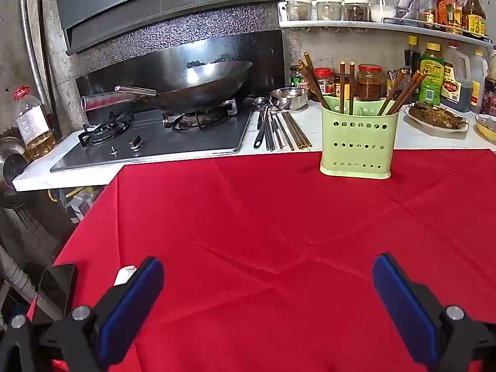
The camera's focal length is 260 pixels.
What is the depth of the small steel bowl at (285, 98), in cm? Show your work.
True span: about 12.1 cm
Opposite edges: (270, 99), (308, 99)
Span in the image = 308 - 270 = 38 px
Distance from the camera = focal length * true span / span in the image = 260 * 12.1 / 38 = 82.8 cm
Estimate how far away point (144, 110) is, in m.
0.988
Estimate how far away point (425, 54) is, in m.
0.734
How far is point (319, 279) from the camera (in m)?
0.313
